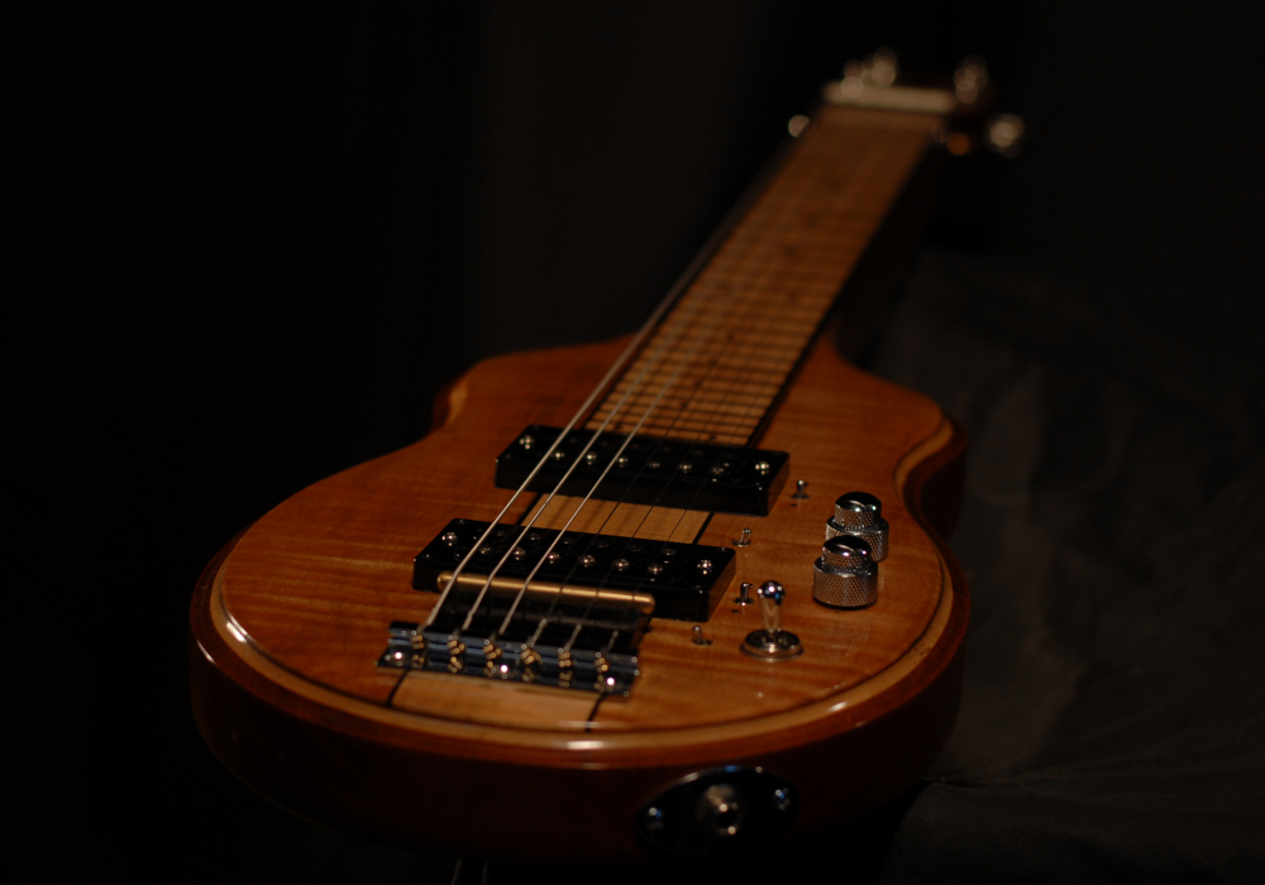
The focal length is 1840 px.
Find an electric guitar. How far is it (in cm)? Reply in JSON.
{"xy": [628, 565], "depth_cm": 51.2}
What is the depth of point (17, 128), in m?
0.570
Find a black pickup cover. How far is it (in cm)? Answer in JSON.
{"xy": [643, 558], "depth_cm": 51.6}
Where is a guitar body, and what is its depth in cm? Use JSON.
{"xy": [583, 738], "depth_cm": 44.2}
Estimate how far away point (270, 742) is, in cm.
46.1
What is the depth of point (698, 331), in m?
0.719
